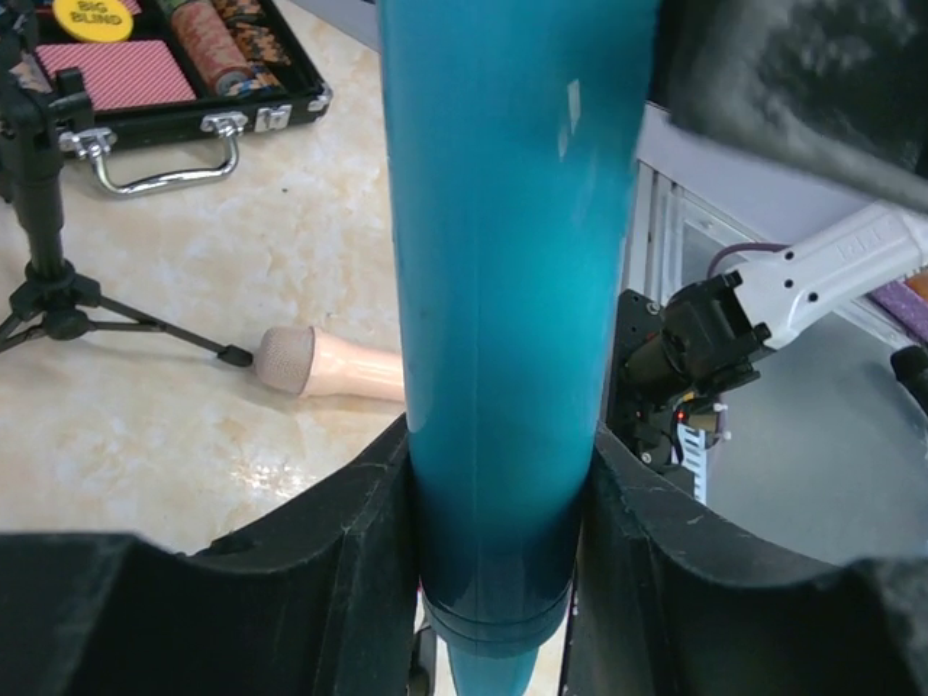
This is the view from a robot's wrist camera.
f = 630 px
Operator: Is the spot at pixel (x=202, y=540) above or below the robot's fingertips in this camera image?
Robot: below
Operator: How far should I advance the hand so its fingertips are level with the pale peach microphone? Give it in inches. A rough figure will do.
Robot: approx. 7 inches
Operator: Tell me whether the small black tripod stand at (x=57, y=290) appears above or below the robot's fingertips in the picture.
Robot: above
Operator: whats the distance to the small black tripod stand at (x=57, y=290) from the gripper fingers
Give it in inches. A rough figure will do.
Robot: approx. 12 inches
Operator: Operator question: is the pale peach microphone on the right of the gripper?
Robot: no
